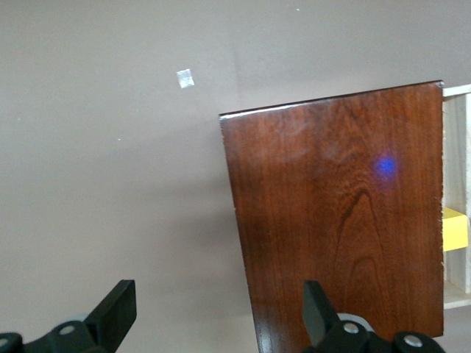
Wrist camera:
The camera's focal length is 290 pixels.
what sideways move puts the gripper in line with the yellow block at pixel x=455, y=220?
right by 315mm
How far forward is the yellow block at pixel x=455, y=220, measured from the fingertips along where the gripper points?
233mm
